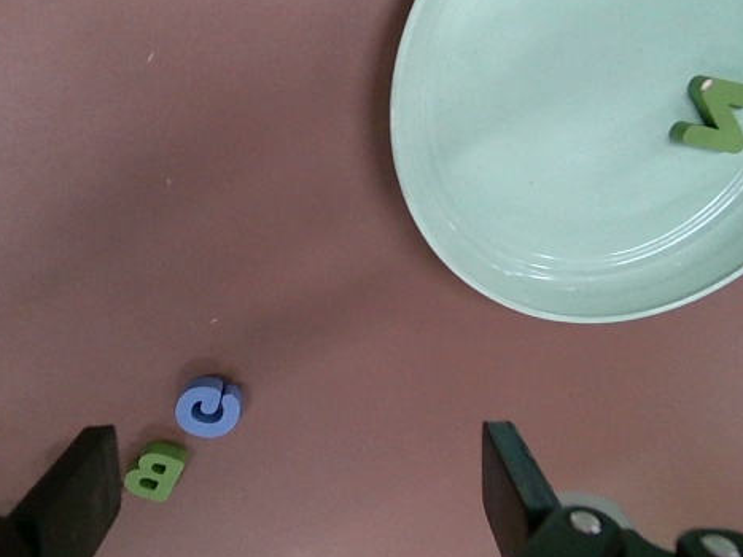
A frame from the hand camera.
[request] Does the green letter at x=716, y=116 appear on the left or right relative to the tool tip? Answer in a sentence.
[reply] In this image, the green letter at x=716, y=116 sits on the gripper's right.
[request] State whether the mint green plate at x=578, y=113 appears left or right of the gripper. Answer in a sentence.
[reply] The mint green plate at x=578, y=113 is positioned to the gripper's right.
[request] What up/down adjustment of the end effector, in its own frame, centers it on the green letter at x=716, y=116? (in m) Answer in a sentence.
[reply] The gripper's vertical error to the green letter at x=716, y=116, expressed in its own frame, is 0.087 metres up.
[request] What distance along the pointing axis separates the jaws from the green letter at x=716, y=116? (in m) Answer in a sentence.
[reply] The axial distance from the jaws to the green letter at x=716, y=116 is 0.106 metres.
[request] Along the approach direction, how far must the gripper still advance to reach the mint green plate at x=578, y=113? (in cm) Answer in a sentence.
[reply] In the gripper's forward direction, the gap from the tips to the mint green plate at x=578, y=113 measures 11.0 centimetres.
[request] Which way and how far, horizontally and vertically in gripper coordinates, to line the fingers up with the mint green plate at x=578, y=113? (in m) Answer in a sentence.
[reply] The in-plane displacement from the gripper axis to the mint green plate at x=578, y=113 amounts to 0.114 metres to the right and 0.089 metres up.
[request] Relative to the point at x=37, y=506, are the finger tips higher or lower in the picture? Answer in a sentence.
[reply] The finger tips are higher in the picture.
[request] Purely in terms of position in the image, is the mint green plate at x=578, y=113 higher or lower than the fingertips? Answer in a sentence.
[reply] In the image, the mint green plate at x=578, y=113 appears higher than the fingertips.
